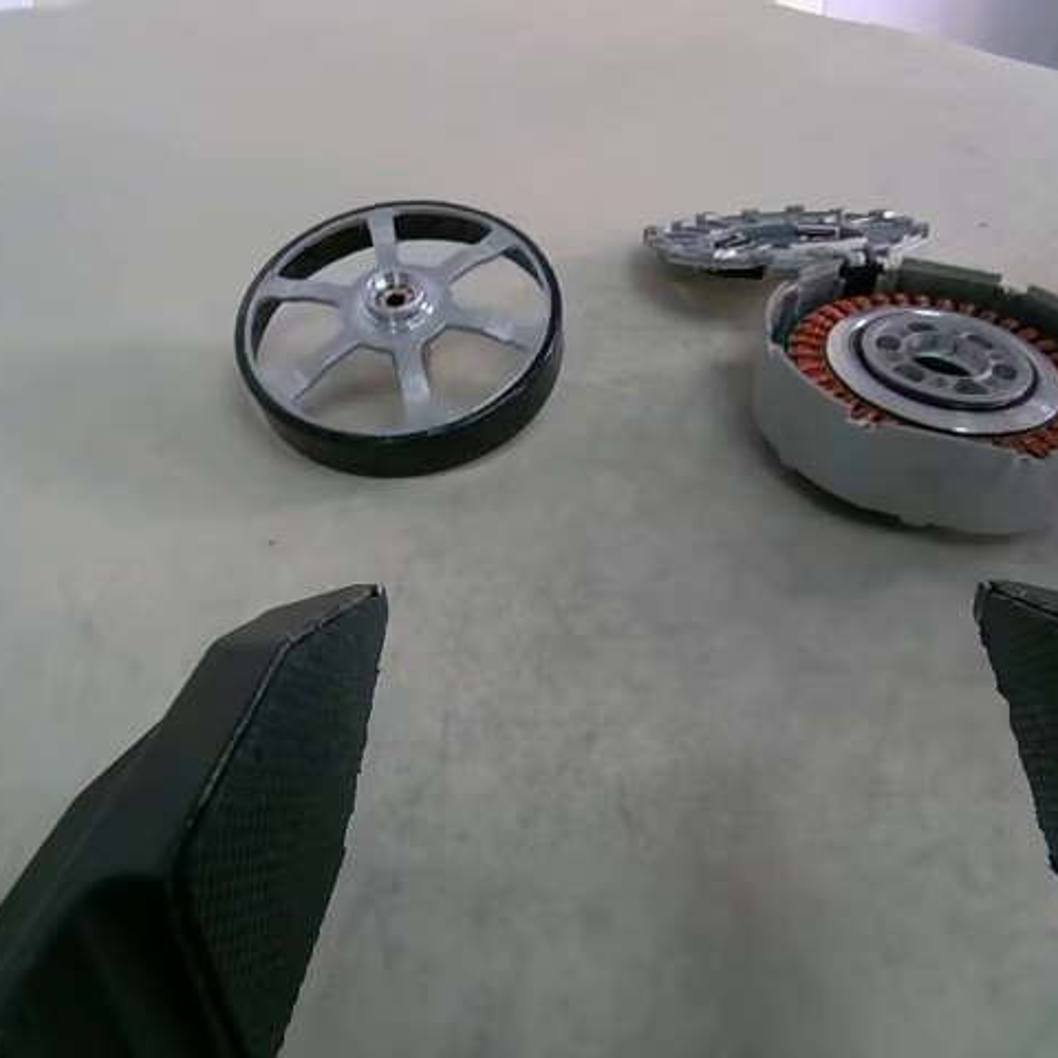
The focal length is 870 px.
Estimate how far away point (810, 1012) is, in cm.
11.7
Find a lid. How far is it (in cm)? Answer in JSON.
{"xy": [772, 239], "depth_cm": 25.1}
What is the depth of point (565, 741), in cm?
14.7
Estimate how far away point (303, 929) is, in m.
0.074
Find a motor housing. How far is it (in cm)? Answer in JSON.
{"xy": [951, 391], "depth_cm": 18.7}
